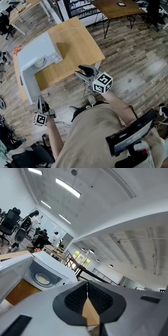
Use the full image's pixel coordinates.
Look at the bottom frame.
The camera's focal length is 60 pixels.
depth of pixel x=49, y=211
Around 4.33m.
Is pixel x=107, y=208 nearer than 5m to the camera or not? (Y/N)
Y
Give the depth of the microwave near x=51, y=267 relative to the camera.
Looks like 0.42m.
How far back from the lens is pixel x=43, y=221?
I'd say 4.34m.
